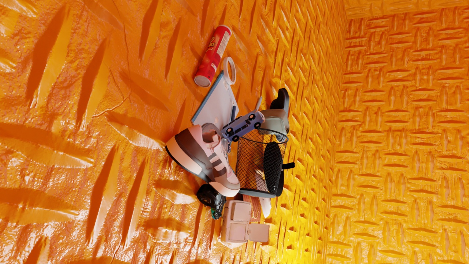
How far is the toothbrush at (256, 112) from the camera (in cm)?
136.8
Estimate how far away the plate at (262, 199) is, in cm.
134.6
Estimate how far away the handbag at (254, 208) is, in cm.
128.2
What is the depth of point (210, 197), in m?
0.972
